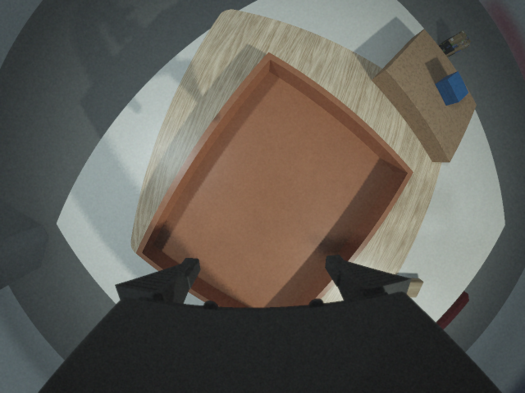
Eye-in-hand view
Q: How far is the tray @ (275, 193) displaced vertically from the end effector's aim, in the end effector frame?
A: Up by 2.1 cm
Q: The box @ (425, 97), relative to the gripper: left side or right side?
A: Right
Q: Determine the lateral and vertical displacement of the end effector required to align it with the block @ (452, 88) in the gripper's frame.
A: Right by 25.4 cm / up by 17.2 cm
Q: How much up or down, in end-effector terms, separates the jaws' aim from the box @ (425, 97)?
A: Up by 15.6 cm
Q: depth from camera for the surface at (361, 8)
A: About 20.4 cm
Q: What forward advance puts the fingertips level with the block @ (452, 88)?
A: About 7.7 cm
